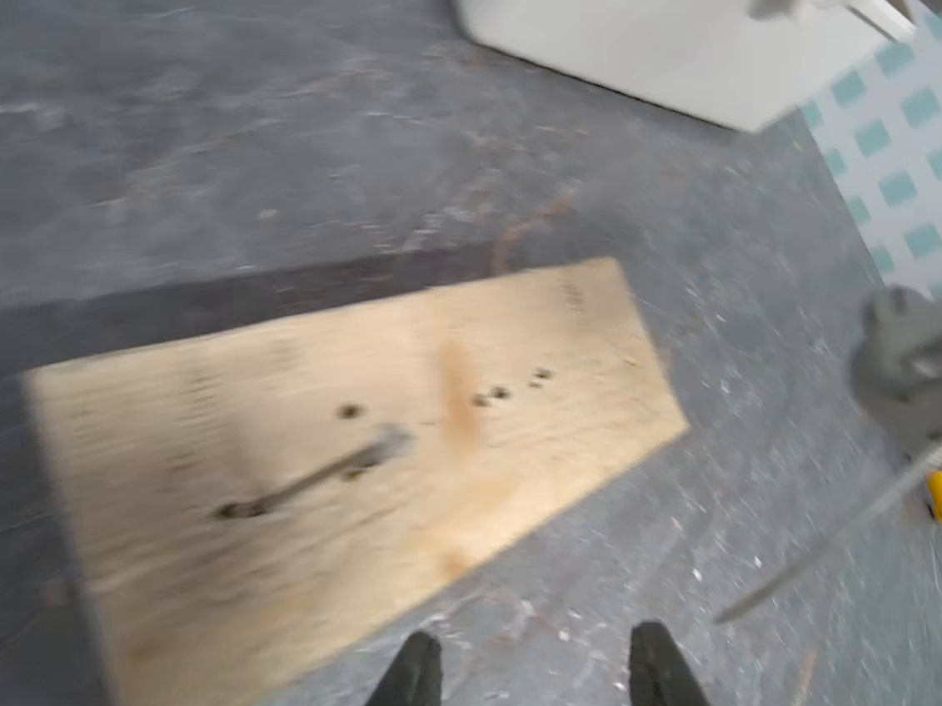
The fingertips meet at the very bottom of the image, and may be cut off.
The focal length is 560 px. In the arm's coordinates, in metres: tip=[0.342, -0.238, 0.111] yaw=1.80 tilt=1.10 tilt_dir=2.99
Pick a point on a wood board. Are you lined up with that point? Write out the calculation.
Wood board: pixel (211, 596)
Where the gripper would land if it went straight down: (338, 670)
Error right in the image ~ -0.043 m
Error up in the image ~ 0.012 m
Image right, in the arm's axes = (cos(yaw), sin(yaw)) = (cos(1.80), sin(1.80)) = (-0.227, 0.974)
Image up, in the arm's axes = (-sin(yaw), cos(yaw)) = (-0.974, -0.227)
Move = error right * image right + error up * image up = -0.043 * (-0.227, 0.974) + 0.012 * (-0.974, -0.227) = (-0.002, -0.045) m
Goal = tip + move = (0.342, -0.238) + (-0.002, -0.045) = (0.340, -0.283) m
Distance to move = sqrt((-0.002)**2 + (-0.045)**2) = 0.045 m
Lined up (within 0.02 m)? 0.045 >= 0.02, so no
